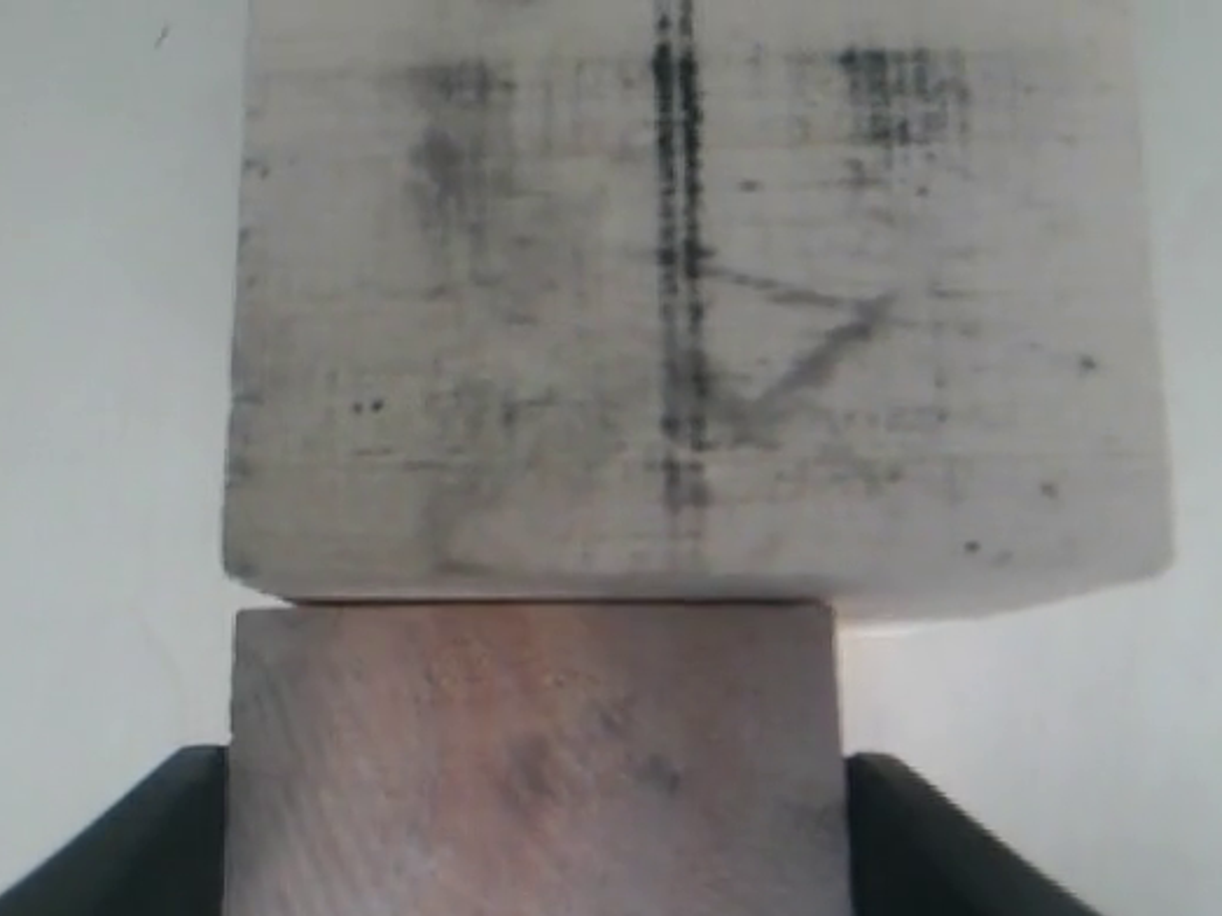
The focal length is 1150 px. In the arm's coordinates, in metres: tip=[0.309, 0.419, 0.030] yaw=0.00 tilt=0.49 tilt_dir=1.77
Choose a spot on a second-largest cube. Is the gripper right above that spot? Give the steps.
Second-largest cube: pixel (536, 865)
Going straight down, the gripper lands at: (557, 774)
Error right in the image ≈ 0.003 m
Error up in the image ≈ -0.001 m
Image right, in the arm's axes = (cos(yaw), sin(yaw)) = (cos(0.00), sin(0.00)) = (1.000, 0.000)
Image up, in the arm's axes = (-sin(yaw), cos(yaw)) = (0.000, 1.000)
Move = error right × image right + error up × image up = 0.003 × (1.000, 0.000) + (-0.001) × (0.000, 1.000) = (0.003, -0.001) m
Goal = tip + move = (0.309, 0.419) + (0.003, -0.001) = (0.312, 0.418) m
Distance to move = √(0.003² + (-0.001)²) = 0.003 m
Lined up (within 0.02 m)? 0.003 < 0.02, so yes
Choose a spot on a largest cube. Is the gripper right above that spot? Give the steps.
Largest cube: pixel (688, 281)
Going straight down, the gripper lands at: (557, 774)
Error right in the image ≈ 0.016 m
Error up in the image ≈ 0.050 m
Image right, in the arm's axes = (cos(yaw), sin(yaw)) = (cos(0.00), sin(0.00)) = (1.000, 0.000)
Image up, in the arm's axes = (-sin(yaw), cos(yaw)) = (0.000, 1.000)
Move = error right × image right + error up × image up = 0.016 × (1.000, 0.000) + 0.050 × (0.000, 1.000) = (0.016, 0.050) m
Goal = tip + move = (0.309, 0.419) + (0.016, 0.050) = (0.325, 0.469) m
Distance to move = √(0.016² + 0.050²) = 0.052 m
Lined up (within 0.02 m)? 0.052 ≥ 0.02, so no
